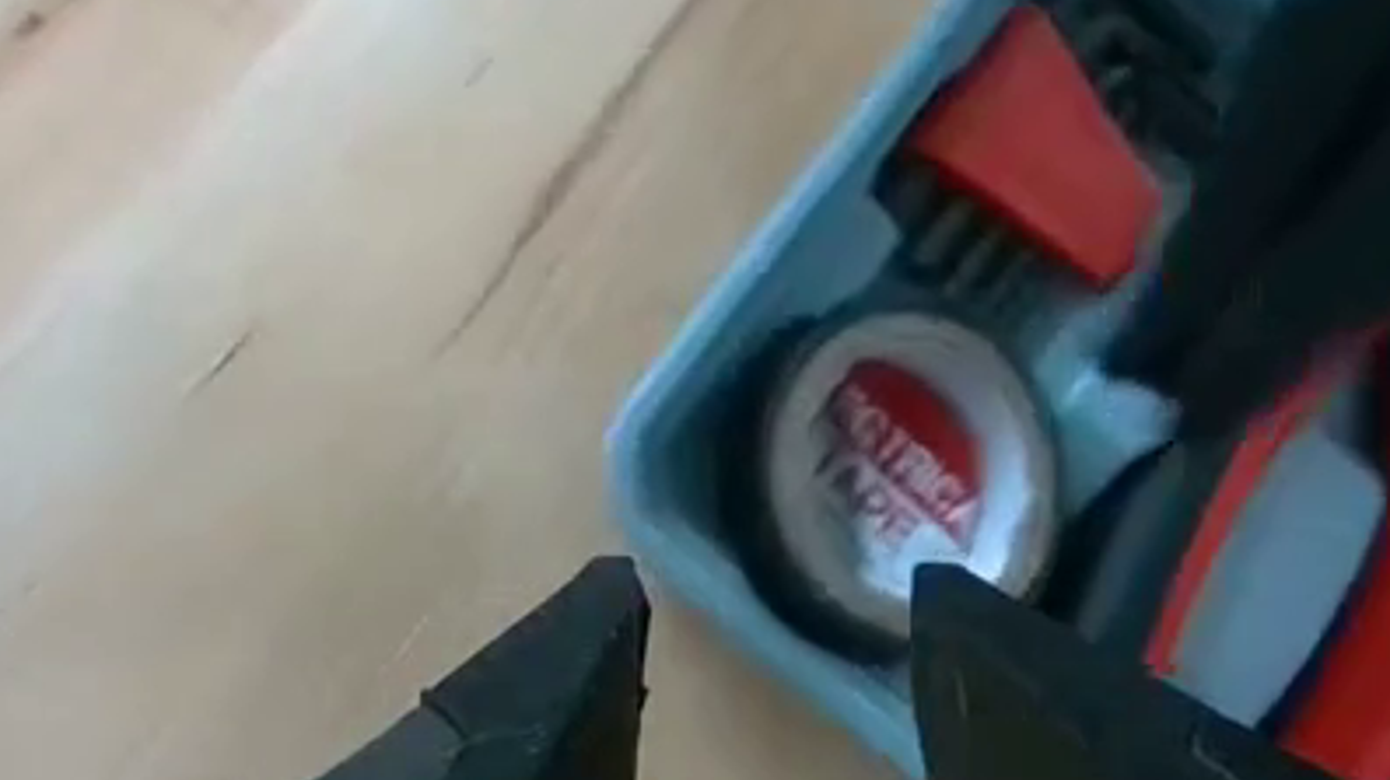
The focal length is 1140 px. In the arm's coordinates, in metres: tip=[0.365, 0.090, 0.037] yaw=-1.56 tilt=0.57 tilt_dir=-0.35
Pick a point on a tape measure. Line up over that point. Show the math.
Tape measure: pixel (901, 470)
Where the gripper would land: (711, 609)
Error right in the image ≈ 0.024 m
Error up in the image ≈ 0.018 m
Image right, in the arm's axes = (cos(yaw), sin(yaw)) = (cos(-1.56), sin(-1.56)) = (0.011, -1.000)
Image up, in the arm's axes = (-sin(yaw), cos(yaw)) = (1.000, 0.011)
Move = error right × image right + error up × image up = 0.024 × (0.011, -1.000) + 0.018 × (1.000, 0.011) = (0.018, -0.024) m
New position = tip + move = (0.365, 0.090) + (0.018, -0.024) = (0.383, 0.066) m
Length of the move = √(0.018² + (-0.024)²) = 0.030 m
Lined up before moving (within 0.02 m)? 0.030 ≥ 0.02, so no
